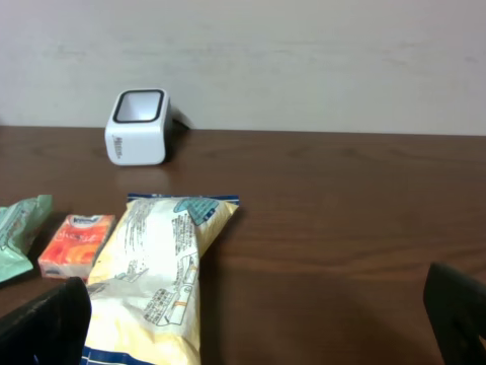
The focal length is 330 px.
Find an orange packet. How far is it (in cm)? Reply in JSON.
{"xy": [82, 234], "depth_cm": 32.9}
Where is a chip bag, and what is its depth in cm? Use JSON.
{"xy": [143, 280], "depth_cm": 26.2}
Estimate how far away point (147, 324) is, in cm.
21.3
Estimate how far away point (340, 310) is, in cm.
28.1
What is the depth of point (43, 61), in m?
0.592
